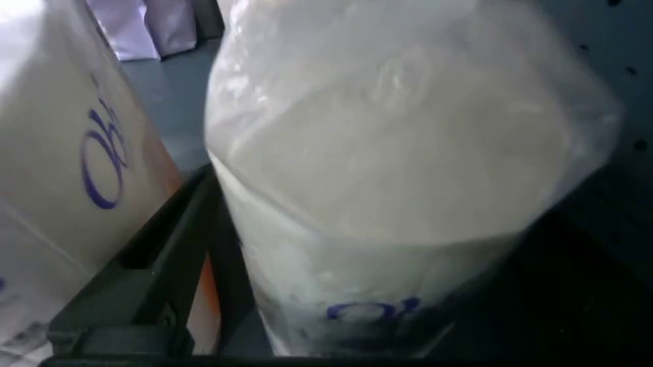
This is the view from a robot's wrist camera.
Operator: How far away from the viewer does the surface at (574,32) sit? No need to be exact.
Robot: About 22 centimetres from the camera.
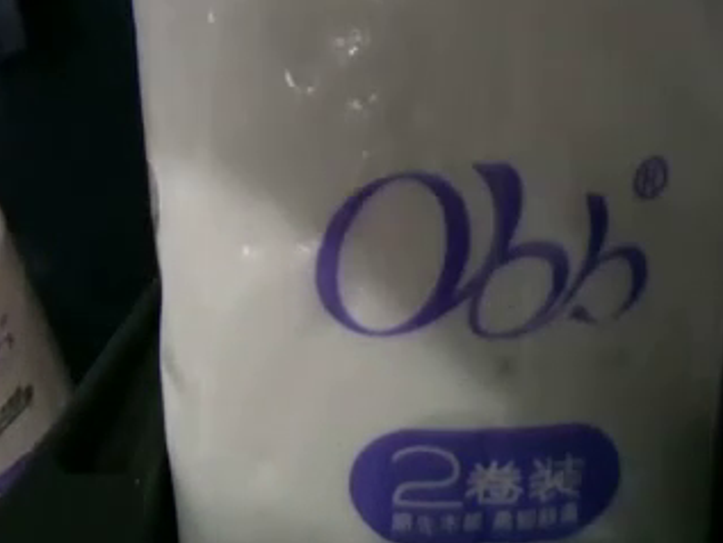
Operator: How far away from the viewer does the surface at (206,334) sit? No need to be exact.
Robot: About 7 centimetres from the camera.
